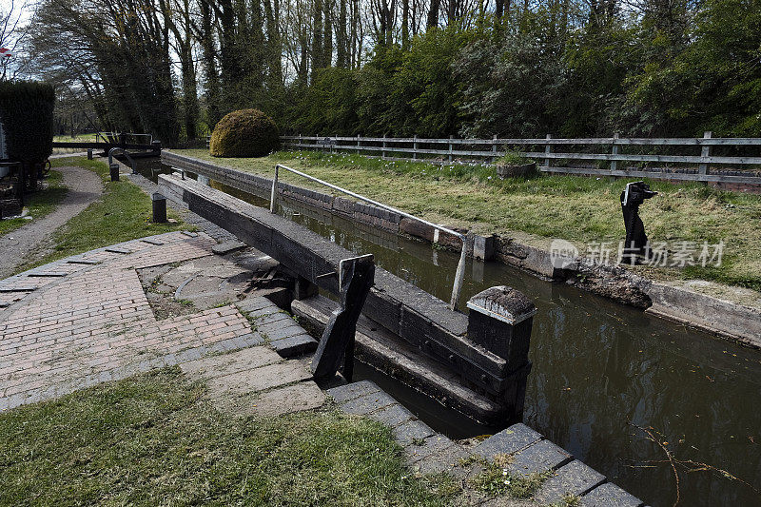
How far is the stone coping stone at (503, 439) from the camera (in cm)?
222.5
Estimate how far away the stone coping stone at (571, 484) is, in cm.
194.3
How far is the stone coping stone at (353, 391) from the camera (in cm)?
260.0
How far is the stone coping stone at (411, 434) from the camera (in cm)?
222.1
